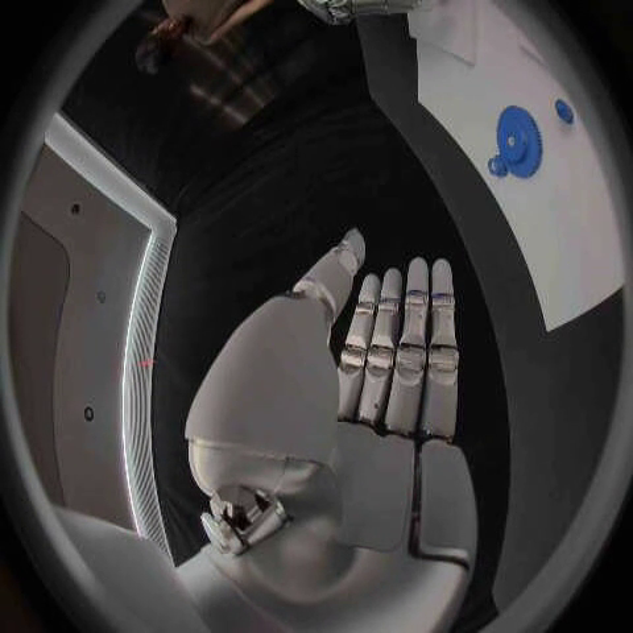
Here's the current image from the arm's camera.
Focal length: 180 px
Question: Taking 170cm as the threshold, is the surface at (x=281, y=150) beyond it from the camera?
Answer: No

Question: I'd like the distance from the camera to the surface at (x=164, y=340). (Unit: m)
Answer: Its depth is about 1.127m.

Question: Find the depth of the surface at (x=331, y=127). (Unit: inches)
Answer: That's 30.3in.

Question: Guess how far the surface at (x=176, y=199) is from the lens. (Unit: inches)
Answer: About 55.3in.

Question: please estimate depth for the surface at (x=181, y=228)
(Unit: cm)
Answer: That's 148.2cm.

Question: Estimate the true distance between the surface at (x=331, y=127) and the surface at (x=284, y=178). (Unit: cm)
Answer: Somewhere around 36.3cm.

